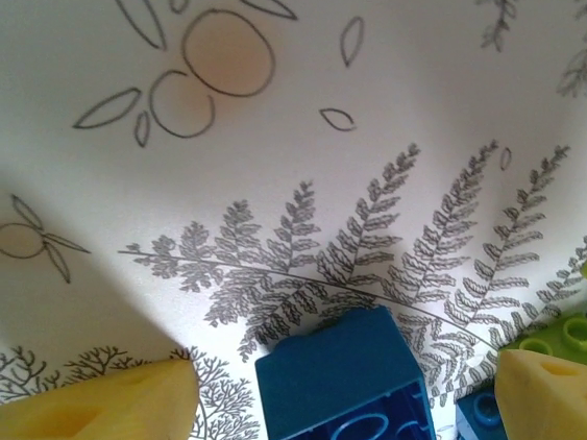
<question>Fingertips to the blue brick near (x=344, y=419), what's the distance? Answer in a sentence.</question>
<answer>The straight-line distance between the gripper tips and the blue brick near (x=344, y=419) is 0.013 metres.</answer>
